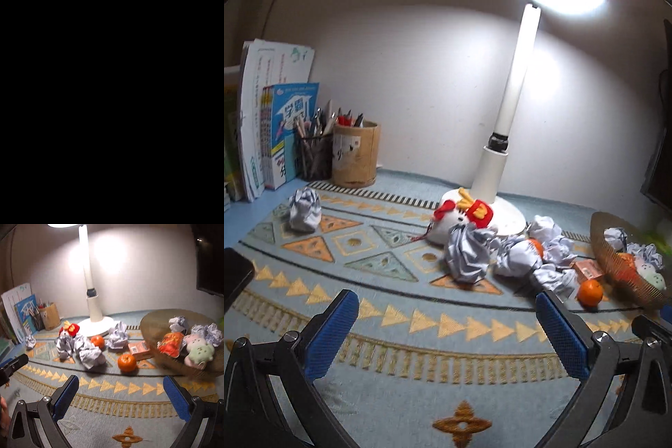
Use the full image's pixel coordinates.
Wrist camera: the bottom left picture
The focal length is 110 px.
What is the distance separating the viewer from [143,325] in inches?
9.89

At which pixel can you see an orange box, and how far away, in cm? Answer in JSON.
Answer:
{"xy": [139, 350], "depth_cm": 24.1}

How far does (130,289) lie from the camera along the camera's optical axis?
392 millimetres

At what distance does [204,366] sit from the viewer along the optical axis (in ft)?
0.452

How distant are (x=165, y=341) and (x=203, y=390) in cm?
13.7

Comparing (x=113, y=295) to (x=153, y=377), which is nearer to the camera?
(x=153, y=377)

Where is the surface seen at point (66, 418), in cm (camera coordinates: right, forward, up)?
(-8.7, 13.7, -14.5)

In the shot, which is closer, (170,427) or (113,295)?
(170,427)

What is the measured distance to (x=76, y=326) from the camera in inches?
12.36

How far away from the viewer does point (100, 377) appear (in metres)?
0.214

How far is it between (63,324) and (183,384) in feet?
1.796

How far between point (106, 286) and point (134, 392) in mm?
393

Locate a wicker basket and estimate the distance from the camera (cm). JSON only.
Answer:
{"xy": [153, 320], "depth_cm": 29.0}

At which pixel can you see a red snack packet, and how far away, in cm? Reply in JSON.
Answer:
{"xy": [170, 343], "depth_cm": 18.9}

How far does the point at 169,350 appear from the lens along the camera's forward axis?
0.582 ft

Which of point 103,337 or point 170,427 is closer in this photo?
point 170,427

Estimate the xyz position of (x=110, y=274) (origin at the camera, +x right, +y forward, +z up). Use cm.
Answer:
(-1.0, 37.4, 24.9)

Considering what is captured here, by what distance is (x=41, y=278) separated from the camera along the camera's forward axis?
0.432 meters

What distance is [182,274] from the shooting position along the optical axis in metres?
0.296

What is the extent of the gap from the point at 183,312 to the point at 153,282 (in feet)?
0.535
